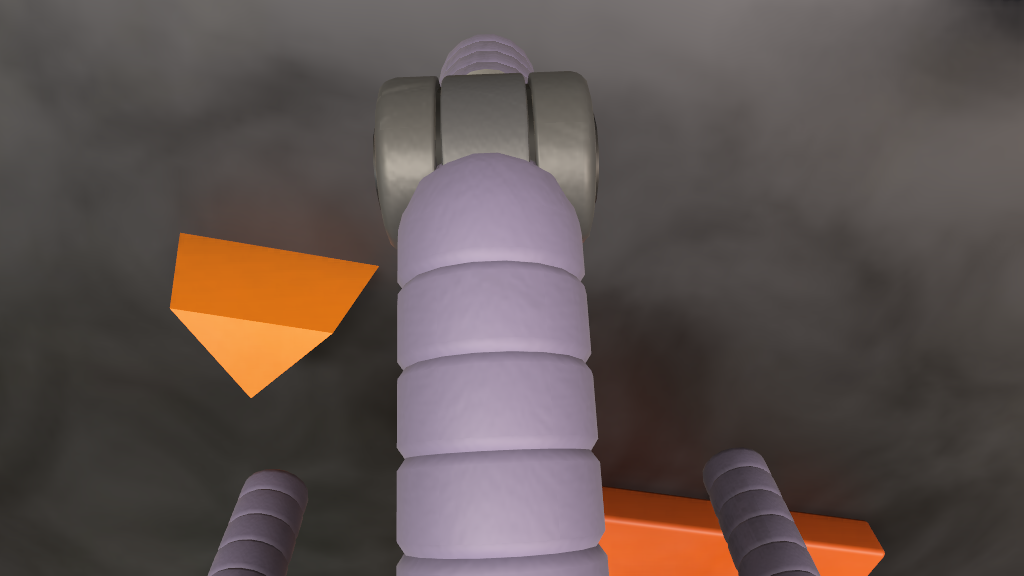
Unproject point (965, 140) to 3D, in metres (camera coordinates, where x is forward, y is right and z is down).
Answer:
(0.163, 0.111, -0.036)

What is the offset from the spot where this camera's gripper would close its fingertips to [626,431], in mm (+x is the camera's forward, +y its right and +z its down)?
(81, 39, 29)

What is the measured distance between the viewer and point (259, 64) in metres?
0.147

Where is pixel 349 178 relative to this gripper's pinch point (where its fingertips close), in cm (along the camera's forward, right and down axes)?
(3.0, -3.7, -4.4)

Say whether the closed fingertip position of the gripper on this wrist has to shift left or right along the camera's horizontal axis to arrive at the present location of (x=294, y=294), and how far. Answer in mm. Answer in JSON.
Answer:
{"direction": "left", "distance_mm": 51}

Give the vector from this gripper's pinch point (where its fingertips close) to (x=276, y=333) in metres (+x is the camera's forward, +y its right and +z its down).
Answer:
(0.023, -0.053, -0.006)

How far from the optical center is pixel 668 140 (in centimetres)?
16.0

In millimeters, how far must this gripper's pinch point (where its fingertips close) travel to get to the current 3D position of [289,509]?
52

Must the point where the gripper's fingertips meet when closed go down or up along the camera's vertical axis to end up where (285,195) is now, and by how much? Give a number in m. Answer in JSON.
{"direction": "up", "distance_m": 0.040}

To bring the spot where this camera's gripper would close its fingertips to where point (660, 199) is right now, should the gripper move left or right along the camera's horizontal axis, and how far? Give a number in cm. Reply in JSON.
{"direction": "right", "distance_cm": 4.0}

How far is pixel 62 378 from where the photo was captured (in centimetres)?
19.2

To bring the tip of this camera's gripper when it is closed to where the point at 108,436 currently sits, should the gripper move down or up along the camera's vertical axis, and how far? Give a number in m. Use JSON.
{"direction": "down", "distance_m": 0.029}

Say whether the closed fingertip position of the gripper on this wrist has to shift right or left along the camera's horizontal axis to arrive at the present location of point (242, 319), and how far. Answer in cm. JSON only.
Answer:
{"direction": "left", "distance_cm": 5.9}

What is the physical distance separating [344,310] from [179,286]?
38mm

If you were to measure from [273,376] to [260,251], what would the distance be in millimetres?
33

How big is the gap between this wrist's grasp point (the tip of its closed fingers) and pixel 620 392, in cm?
8.2

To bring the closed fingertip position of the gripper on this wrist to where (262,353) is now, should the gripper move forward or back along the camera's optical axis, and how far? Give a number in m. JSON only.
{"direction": "forward", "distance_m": 0.026}

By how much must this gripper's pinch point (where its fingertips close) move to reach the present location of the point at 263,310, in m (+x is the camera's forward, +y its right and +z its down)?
(0.024, -0.056, -0.012)

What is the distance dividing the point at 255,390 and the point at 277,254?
3.5cm

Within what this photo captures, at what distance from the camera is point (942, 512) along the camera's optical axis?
0.793ft
